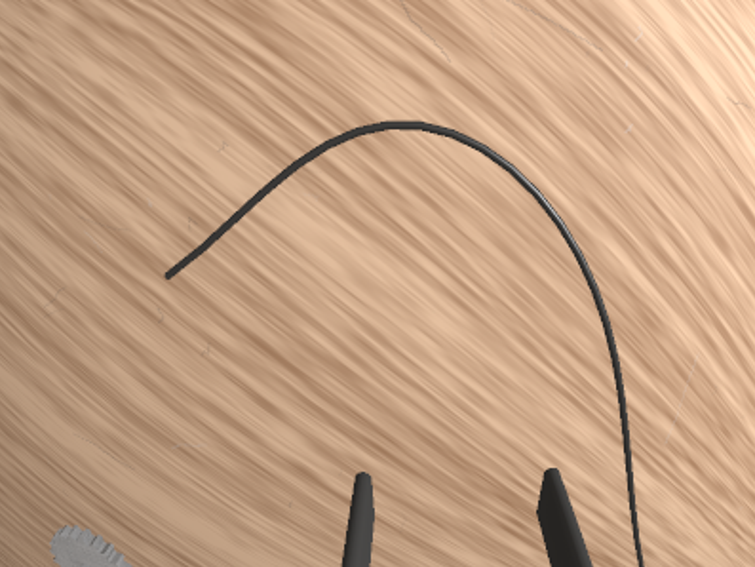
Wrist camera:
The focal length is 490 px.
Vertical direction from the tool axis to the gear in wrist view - Down.
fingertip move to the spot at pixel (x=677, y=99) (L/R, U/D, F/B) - 8 centimeters right, 11 centimeters up, 7 centimeters forward.
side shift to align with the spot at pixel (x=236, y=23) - 7 centimeters left.
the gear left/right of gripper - Left.
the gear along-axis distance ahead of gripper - 5 centimeters.
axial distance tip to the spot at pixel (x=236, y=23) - 7 centimeters.
